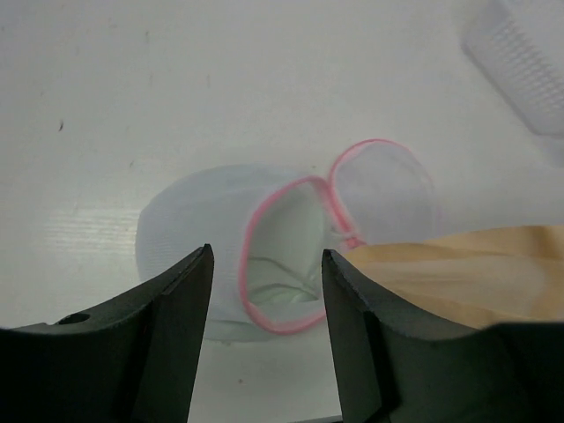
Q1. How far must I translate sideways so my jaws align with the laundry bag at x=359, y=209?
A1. 10.0 cm right

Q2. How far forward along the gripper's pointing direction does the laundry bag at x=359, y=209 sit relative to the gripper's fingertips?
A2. 19.5 cm

